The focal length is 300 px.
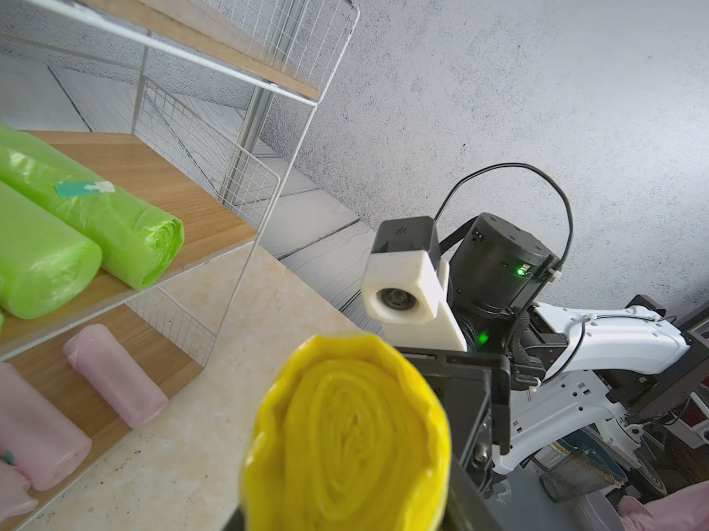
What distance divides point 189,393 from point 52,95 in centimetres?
41.3

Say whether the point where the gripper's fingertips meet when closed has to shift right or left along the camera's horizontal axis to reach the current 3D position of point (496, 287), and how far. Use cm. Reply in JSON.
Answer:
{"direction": "right", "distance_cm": 10.0}

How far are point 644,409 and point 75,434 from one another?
0.638 m

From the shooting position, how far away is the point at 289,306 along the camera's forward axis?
0.685 m

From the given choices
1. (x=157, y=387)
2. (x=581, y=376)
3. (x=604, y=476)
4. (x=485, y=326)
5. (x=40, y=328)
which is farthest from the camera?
(x=604, y=476)

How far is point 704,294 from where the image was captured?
57.7cm

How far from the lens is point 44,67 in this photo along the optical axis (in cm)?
38.3

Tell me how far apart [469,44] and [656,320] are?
0.532 m

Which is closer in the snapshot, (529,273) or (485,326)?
(529,273)

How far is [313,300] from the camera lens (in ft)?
2.461

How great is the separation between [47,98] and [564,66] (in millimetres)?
800

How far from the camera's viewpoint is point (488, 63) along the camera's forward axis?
1.933 ft

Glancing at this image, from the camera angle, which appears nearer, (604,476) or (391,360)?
(391,360)

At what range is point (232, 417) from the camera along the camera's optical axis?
17.01 inches

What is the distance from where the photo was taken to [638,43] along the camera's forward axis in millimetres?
517

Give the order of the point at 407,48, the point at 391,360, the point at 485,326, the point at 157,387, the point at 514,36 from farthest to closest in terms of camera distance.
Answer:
the point at 407,48
the point at 514,36
the point at 157,387
the point at 485,326
the point at 391,360

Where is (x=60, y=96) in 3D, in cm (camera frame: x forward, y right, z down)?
(40.7, -39.1, -21.0)

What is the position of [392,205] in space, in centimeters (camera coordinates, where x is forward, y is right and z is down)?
(71.7, 9.2, -13.0)

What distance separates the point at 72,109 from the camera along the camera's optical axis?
1.392ft

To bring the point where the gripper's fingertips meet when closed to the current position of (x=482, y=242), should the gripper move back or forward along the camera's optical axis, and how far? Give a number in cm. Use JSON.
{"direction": "forward", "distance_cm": 11.6}

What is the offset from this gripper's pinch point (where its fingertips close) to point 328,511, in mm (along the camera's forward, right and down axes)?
(-34, -5, -8)

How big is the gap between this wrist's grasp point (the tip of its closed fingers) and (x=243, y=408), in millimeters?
426

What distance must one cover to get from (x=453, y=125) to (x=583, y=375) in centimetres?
48.2

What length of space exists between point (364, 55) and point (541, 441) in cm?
73.7

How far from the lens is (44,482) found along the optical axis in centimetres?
25.6

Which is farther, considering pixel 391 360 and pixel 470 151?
pixel 470 151

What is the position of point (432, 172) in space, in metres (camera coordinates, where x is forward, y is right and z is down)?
(0.669, 0.173, -0.190)
